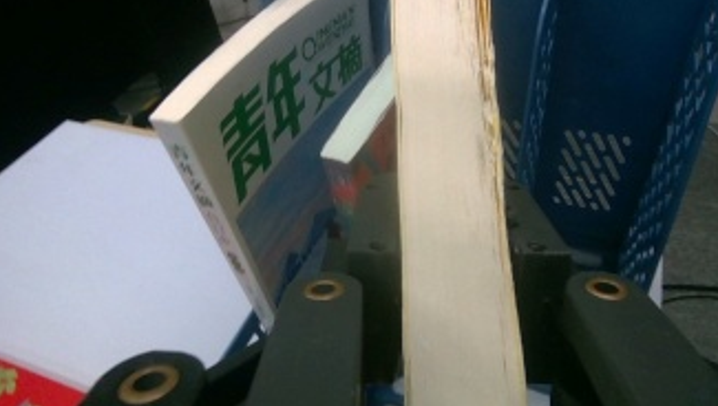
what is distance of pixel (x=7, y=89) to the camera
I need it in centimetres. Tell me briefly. The z-distance from the camera to pixel (x=7, y=89) is 134.9 centimetres.
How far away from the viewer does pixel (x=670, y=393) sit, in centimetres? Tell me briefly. Measured from the camera, pixel (x=670, y=393) is 5.0 centimetres away.
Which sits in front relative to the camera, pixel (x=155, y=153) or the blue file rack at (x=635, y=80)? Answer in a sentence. Of the blue file rack at (x=635, y=80) and pixel (x=155, y=153), the one nearer the lens is the blue file rack at (x=635, y=80).
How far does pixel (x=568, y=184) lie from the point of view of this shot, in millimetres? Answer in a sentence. From where the picture was taken, pixel (x=568, y=184) is about 399 millimetres away.
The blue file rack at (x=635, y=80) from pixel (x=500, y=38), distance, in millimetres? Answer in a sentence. The real-world distance between the blue file rack at (x=635, y=80) and pixel (x=500, y=38) is approximately 95 millimetres.
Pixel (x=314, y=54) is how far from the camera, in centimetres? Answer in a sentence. From the viewpoint of this photo, pixel (x=314, y=54) is 31.1 centimetres away.
